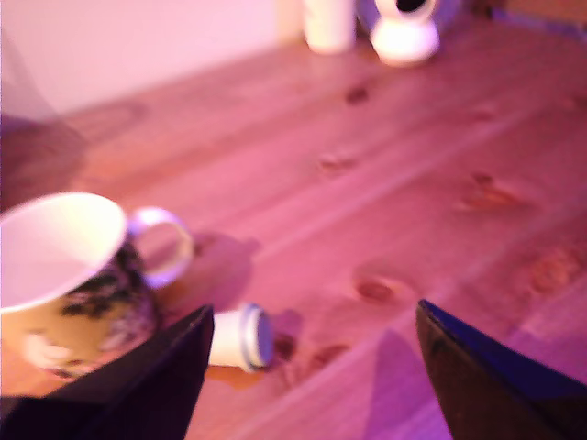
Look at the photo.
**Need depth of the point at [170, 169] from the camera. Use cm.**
40.0 centimetres

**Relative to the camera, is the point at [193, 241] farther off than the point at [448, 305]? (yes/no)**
yes

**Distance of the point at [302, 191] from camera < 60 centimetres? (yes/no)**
yes

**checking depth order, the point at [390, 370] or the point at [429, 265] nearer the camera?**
the point at [390, 370]

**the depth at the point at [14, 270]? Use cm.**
23.1 centimetres

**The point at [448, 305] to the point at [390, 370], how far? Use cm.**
5.8 centimetres

